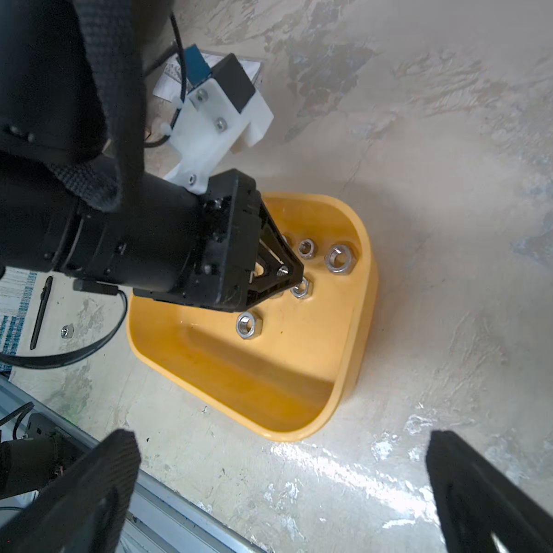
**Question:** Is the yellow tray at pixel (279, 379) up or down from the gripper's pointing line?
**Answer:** down

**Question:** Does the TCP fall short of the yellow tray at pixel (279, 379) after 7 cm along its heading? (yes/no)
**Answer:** yes

